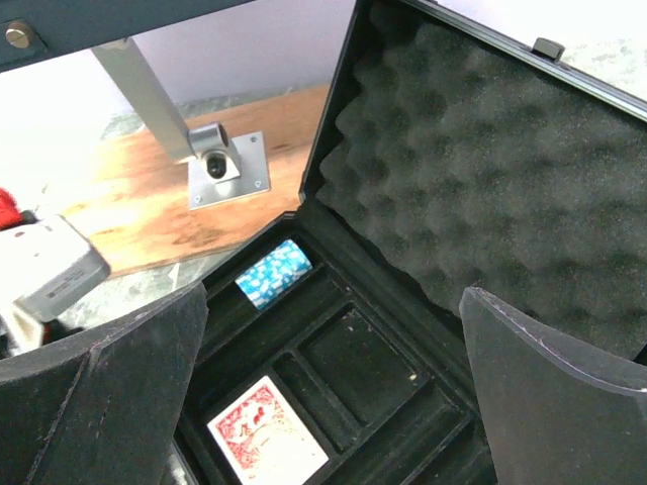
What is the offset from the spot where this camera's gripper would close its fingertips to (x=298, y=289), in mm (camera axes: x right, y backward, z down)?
(-27, -290, 29)

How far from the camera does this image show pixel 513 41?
270mm

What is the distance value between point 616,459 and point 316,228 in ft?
1.224

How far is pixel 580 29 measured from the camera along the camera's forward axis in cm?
54.8

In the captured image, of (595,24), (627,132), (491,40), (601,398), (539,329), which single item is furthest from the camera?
(595,24)

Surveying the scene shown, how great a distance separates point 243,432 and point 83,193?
1.287 feet

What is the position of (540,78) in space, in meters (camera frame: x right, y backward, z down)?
(0.135, -0.264, -0.102)

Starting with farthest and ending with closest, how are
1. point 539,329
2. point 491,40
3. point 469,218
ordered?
point 469,218
point 491,40
point 539,329

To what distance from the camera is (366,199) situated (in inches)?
15.80

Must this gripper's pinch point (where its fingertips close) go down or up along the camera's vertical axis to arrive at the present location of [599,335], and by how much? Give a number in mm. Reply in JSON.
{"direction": "down", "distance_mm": 43}

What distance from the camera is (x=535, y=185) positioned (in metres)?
0.283

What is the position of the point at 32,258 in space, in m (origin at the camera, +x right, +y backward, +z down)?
(-0.138, -0.216, 0.007)

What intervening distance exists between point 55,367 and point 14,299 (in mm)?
158

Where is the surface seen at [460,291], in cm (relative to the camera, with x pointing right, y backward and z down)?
(10.9, -34.4, 3.9)

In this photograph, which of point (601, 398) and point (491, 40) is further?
point (491, 40)

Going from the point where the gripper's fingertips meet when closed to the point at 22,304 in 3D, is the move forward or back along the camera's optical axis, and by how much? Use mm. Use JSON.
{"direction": "forward", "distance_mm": 60}

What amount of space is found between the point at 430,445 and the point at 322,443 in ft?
0.285

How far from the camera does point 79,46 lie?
0.826 feet

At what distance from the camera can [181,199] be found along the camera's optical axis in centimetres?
54.3

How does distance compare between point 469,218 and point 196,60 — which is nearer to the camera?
point 469,218

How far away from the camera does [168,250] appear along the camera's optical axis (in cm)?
50.9

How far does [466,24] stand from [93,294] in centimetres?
47.0

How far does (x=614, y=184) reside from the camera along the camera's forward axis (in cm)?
24.8

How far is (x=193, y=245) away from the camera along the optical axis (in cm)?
50.6

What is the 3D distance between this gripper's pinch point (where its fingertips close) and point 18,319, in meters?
0.170

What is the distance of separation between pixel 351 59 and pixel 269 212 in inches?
7.98

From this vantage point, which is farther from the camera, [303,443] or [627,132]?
[303,443]
